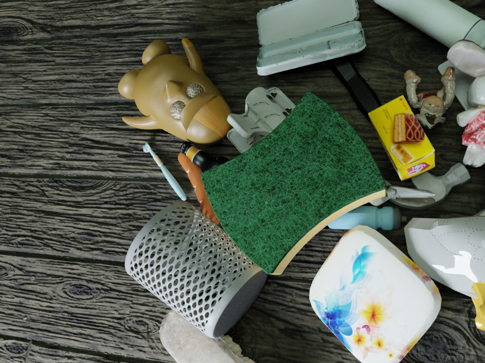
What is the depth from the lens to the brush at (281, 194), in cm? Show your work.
Edge pixels: (227, 234), (357, 133)
Physical span parallel to the image plane: about 26.1 cm
Span in pixels = sqrt((357 - 227)^2 + (234 - 133)^2) = 165 px
Focal length: about 460 px
Distance from the camera = focal length * physical span / span in pixels = 460 * 26.1 / 165 = 72.8 cm
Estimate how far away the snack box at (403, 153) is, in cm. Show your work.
Edge pixels: (385, 103), (422, 173)
Physical span parallel to the image plane: about 12.4 cm
Span in pixels = sqrt((422 - 385)^2 + (173 - 103)^2) = 79 px
Distance from the camera = focal length * physical span / span in pixels = 460 * 12.4 / 79 = 72.2 cm
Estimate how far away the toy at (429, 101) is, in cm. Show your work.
Edge pixels: (451, 66), (428, 128)
Physical span parallel to the image plane: about 11.1 cm
Span in pixels = sqrt((451 - 428)^2 + (128 - 66)^2) = 66 px
Distance from the camera = focal length * physical span / span in pixels = 460 * 11.1 / 66 = 77.4 cm
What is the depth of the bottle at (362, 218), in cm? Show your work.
Edge pixels: (333, 221), (406, 221)
Physical span parallel to the image plane: about 12.2 cm
Span in pixels = 406 - 333 = 73 px
Distance from the camera = focal length * physical span / span in pixels = 460 * 12.2 / 73 = 76.9 cm
